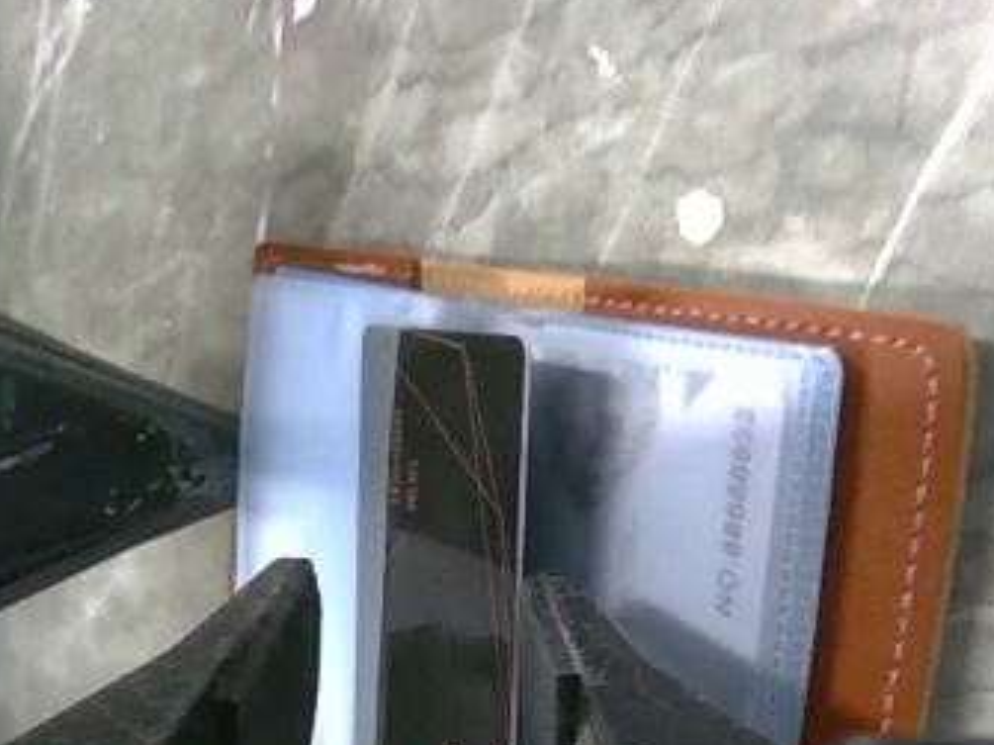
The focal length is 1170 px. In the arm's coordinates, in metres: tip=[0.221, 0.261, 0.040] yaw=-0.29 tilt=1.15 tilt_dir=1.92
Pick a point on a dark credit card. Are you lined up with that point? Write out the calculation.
Dark credit card: pixel (458, 402)
Spot straight below the gripper: (512, 568)
Gap right in the image ≈ -0.012 m
Gap up in the image ≈ 0.022 m
Image right, in the arm's axes = (cos(yaw), sin(yaw)) = (cos(-0.29), sin(-0.29)) = (0.958, -0.286)
Image up, in the arm's axes = (-sin(yaw), cos(yaw)) = (0.286, 0.958)
Move = gap right × image right + gap up × image up = -0.012 × (0.958, -0.286) + 0.022 × (0.286, 0.958) = (-0.005, 0.025) m
Target = tip + move = (0.221, 0.261) + (-0.005, 0.025) = (0.216, 0.286) m
Length of the move = √((-0.005)² + 0.025²) = 0.025 m
Lined up (within 0.02 m)? 0.025 ≥ 0.02, so no
